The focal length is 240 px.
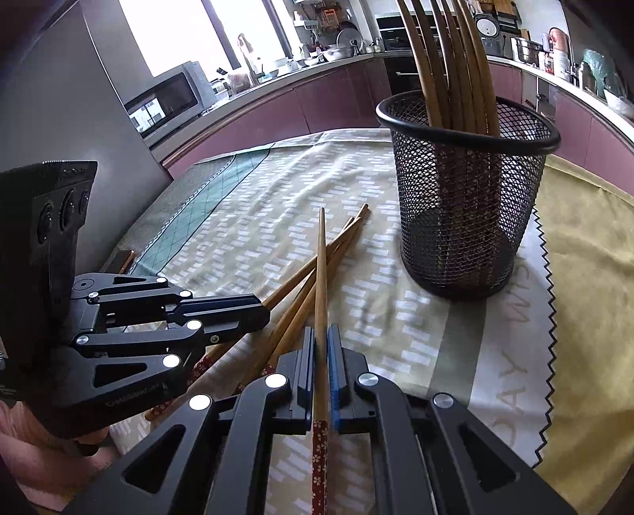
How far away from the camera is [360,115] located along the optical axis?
1527 millimetres

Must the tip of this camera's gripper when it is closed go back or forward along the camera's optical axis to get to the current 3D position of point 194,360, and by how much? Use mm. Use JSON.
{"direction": "back", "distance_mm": 27}

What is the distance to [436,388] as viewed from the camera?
0.099m

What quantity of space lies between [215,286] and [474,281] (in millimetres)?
187

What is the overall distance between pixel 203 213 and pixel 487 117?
31.2 centimetres

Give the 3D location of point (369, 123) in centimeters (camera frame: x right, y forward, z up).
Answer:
(41.3, 168.0, 123.3)

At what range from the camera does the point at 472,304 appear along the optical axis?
0.393ft

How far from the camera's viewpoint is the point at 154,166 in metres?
0.448

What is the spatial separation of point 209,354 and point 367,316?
0.103 meters

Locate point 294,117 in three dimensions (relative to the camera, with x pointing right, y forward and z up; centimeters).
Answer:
(-11.1, 94.6, 72.1)

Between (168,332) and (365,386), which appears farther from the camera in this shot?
(168,332)

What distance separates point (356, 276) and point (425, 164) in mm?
89

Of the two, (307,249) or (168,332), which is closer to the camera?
(168,332)

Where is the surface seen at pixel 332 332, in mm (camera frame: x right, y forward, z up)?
(6, 112, -27)

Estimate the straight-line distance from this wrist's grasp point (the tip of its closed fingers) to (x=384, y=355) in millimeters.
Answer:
35

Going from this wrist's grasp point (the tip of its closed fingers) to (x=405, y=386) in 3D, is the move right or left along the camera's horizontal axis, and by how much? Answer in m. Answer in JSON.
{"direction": "right", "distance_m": 0.042}

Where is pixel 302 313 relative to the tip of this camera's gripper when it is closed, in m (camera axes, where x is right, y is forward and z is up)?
(-0.011, 0.018, 0.013)

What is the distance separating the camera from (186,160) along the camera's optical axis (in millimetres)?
590

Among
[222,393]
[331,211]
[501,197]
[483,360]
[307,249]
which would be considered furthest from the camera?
[331,211]

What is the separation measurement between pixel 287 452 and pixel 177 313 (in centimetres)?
9.9

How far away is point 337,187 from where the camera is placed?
8.93 inches

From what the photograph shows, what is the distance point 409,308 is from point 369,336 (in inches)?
1.09

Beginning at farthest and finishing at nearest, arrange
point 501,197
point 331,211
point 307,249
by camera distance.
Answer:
point 331,211 → point 307,249 → point 501,197

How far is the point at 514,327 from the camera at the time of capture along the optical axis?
0.101m

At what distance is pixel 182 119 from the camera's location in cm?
67.5

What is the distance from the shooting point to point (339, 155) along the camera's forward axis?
0.884 ft

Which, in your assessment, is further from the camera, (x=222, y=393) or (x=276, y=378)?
(x=222, y=393)
